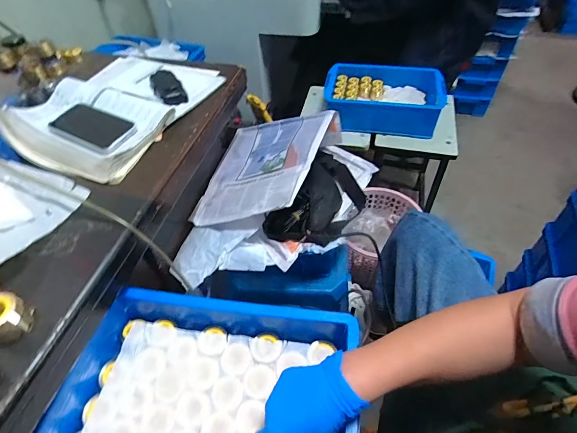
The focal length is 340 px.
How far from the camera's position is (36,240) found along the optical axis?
0.419 meters

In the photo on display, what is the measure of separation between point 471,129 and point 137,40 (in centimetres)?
152.4

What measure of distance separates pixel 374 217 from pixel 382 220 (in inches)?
1.05

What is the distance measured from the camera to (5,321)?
1.143ft

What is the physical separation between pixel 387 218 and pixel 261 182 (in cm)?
61.7

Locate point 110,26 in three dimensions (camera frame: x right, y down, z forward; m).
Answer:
(-0.691, -0.738, 1.336)

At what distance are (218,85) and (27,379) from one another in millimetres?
549

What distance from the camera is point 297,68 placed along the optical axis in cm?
154.7

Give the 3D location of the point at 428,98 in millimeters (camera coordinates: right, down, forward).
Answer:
(435, -368, 1070)

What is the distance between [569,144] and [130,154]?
1935 millimetres

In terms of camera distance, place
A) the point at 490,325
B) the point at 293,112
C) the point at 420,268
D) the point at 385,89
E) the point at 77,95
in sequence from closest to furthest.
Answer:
1. the point at 490,325
2. the point at 420,268
3. the point at 77,95
4. the point at 385,89
5. the point at 293,112

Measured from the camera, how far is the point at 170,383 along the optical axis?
435 mm

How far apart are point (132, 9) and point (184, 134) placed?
1.130 meters

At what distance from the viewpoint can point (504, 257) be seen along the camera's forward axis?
1241 mm

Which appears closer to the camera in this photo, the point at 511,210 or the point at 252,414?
the point at 252,414

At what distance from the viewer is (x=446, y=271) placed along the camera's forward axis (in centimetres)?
54.7

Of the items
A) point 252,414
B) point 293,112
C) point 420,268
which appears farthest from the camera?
point 293,112

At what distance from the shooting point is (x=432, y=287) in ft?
1.779

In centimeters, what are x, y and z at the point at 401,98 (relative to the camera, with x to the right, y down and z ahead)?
(36.6, -38.2, 111.7)

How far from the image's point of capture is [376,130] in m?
1.051

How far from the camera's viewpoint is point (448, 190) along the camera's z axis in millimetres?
1429

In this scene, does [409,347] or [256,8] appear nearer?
[409,347]
